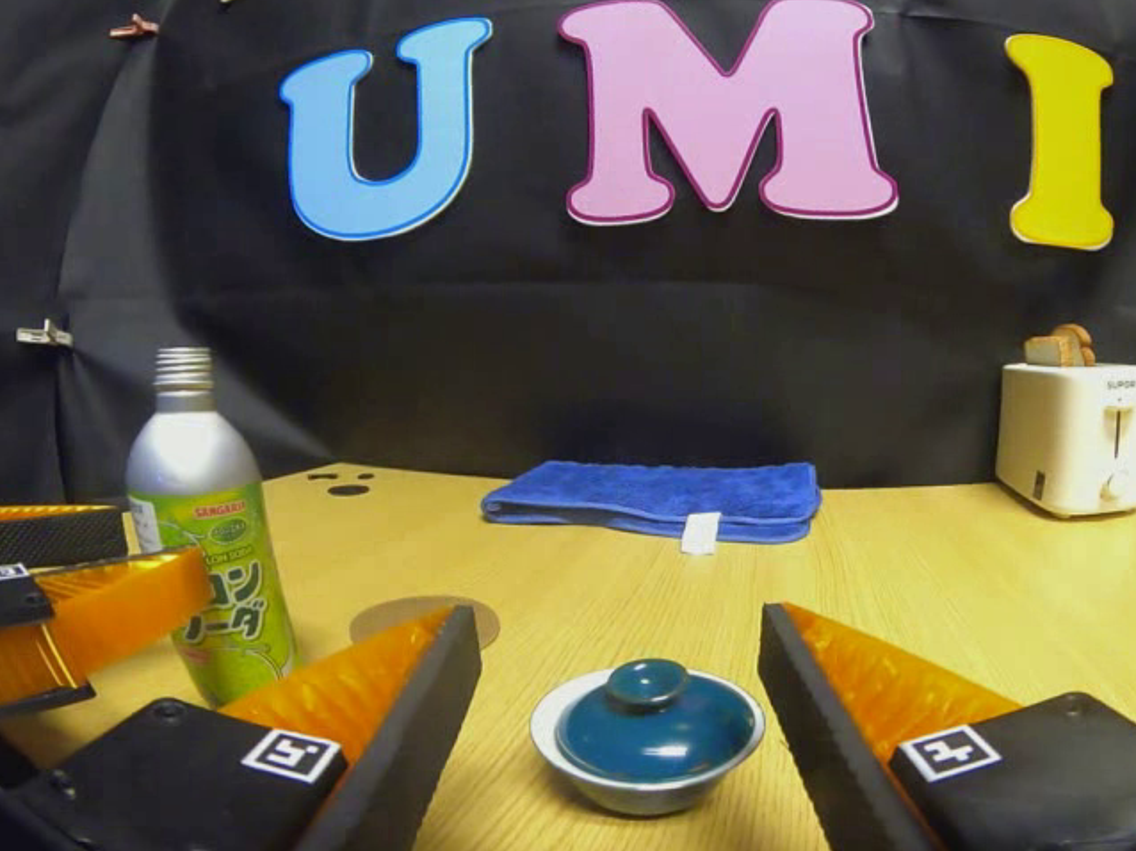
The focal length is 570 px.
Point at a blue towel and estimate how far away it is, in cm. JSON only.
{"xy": [620, 495], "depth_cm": 63.4}
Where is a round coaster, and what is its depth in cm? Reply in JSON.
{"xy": [390, 611], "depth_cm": 35.5}
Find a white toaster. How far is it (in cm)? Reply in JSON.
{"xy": [1079, 406], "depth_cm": 42.7}
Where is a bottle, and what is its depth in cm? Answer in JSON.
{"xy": [193, 474], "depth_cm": 17.3}
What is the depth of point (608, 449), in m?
0.75
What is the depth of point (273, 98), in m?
0.66
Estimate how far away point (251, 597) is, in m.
0.18
